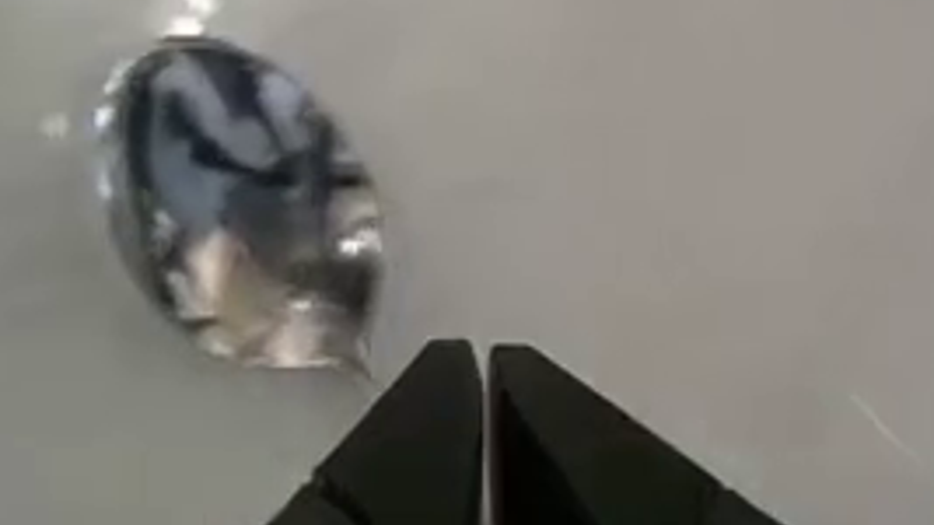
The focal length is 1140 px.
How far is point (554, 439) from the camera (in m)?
0.083
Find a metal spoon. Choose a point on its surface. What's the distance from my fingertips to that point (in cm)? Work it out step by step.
Where the fingertips would meet: at (485, 390), depth ≈ 11.0 cm
Metal spoon: at (236, 183), depth ≈ 17.9 cm
Ahead = object depth − fingertip depth = 17.9 − 11.0 = 6.9 cm
Right of the fingertips ≈ -3.3 cm
Down from the fingertips ≈ -2.0 cm
Straight-line distance = √(ahead² + right² + down²) = √(6.9² + (-3.3)² + (-2.0)²) = 7.9 cm
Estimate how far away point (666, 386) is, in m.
0.218
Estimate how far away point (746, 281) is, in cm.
22.4
